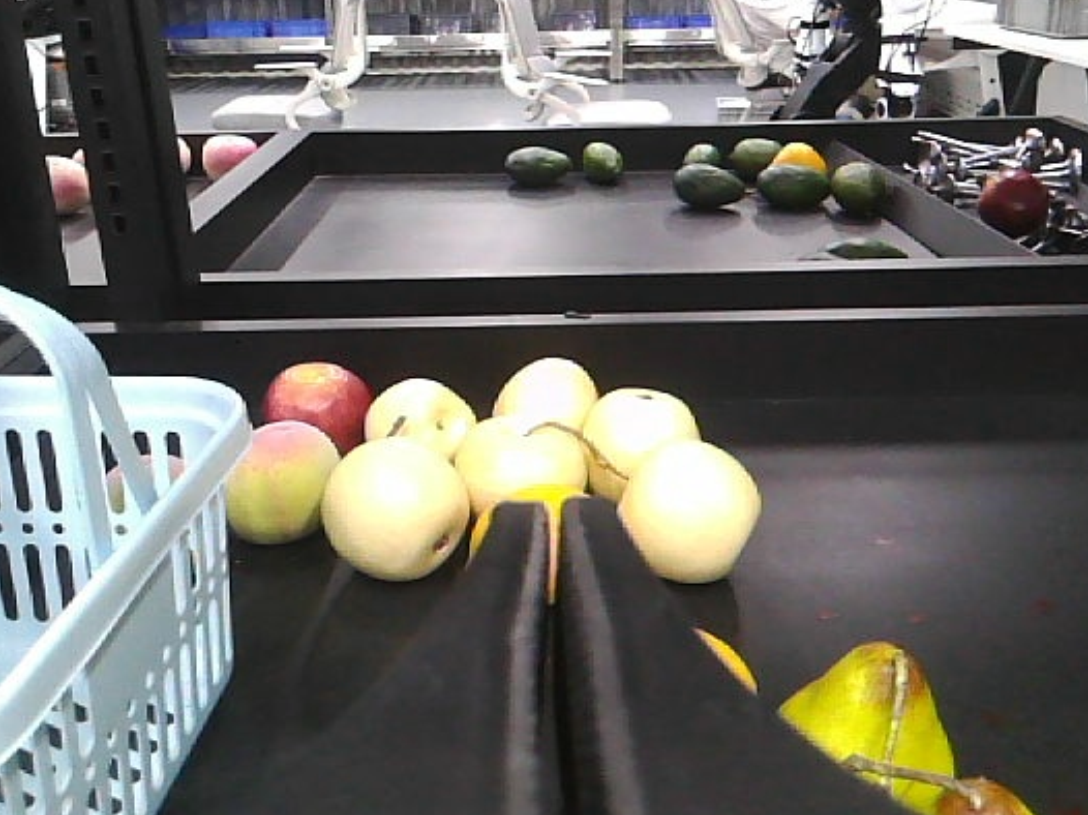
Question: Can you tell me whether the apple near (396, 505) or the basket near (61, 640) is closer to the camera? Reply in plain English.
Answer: Of the apple near (396, 505) and the basket near (61, 640), the camera is closer to the basket.

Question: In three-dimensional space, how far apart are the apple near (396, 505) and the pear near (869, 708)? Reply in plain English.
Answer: The apple near (396, 505) and the pear near (869, 708) sit about 282 millimeters from each other.

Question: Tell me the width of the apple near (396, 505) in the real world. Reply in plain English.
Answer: The apple near (396, 505) measures 84 millimeters across.

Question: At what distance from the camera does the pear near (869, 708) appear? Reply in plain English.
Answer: The pear near (869, 708) sits 399 millimeters from the camera.

